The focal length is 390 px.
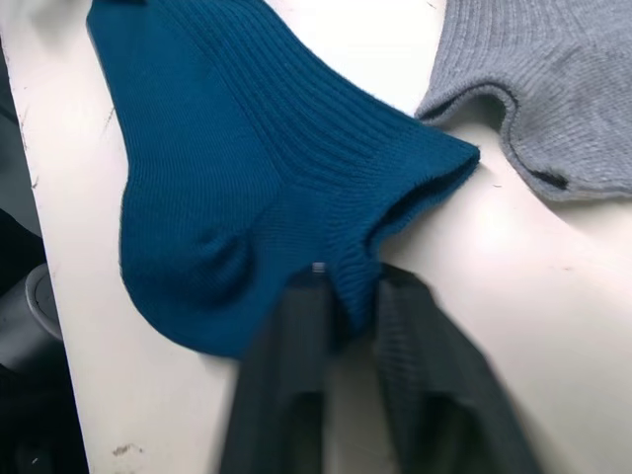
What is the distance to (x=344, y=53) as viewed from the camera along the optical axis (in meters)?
0.14

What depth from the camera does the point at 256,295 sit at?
0.339ft

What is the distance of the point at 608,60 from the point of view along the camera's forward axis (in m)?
0.10

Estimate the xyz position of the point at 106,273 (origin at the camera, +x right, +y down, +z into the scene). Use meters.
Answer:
(-0.069, 0.012, 0.126)

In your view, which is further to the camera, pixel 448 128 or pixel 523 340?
pixel 448 128

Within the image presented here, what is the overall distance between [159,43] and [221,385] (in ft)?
0.48

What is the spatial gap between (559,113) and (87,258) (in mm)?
152

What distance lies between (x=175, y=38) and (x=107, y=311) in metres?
0.12

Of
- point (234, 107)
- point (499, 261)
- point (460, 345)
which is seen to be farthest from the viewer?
point (234, 107)

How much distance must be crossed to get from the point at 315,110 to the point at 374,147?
0.084 feet

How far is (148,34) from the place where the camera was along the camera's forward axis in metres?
0.17

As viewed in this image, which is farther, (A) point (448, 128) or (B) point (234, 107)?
(B) point (234, 107)

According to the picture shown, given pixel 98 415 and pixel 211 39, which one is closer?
pixel 98 415

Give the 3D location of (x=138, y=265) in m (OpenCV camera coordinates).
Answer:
(-0.052, 0.009, 0.113)

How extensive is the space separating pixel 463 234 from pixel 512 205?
0.050 ft

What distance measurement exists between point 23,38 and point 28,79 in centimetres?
4.0

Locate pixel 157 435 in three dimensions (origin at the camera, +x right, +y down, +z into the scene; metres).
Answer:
(-0.042, 0.053, 0.101)

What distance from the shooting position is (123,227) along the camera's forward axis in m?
0.12

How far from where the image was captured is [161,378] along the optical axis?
10.7 cm

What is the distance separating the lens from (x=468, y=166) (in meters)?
0.11

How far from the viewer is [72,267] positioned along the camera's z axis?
13.2 centimetres

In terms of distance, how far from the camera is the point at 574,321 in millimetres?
87

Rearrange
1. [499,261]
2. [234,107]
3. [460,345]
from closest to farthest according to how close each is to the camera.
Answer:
[460,345] → [499,261] → [234,107]
